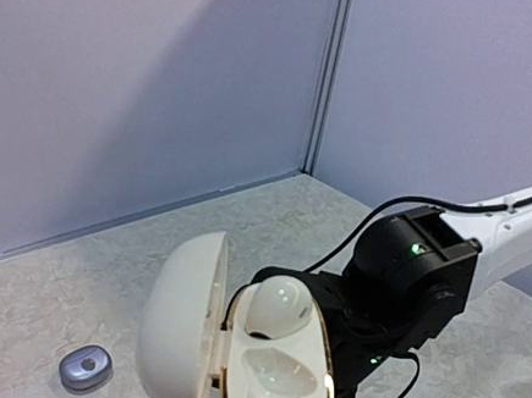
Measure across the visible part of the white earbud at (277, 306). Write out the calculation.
Actual span ≈ 1.3 cm
Opposite edges: (251, 301), (310, 314)
Apparent span = √((310 − 251)² + (314 − 301)²) = 60 px
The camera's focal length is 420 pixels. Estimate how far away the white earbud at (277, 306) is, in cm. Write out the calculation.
Depth = focal length × actual span ÷ apparent span = 420 × 1.3 ÷ 60 = 9.1 cm
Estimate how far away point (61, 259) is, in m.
0.60
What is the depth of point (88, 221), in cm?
70.1
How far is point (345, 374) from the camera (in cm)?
29.0
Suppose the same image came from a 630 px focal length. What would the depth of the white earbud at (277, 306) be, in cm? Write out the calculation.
Depth = focal length × actual span ÷ apparent span = 630 × 1.3 ÷ 60 = 13.7 cm
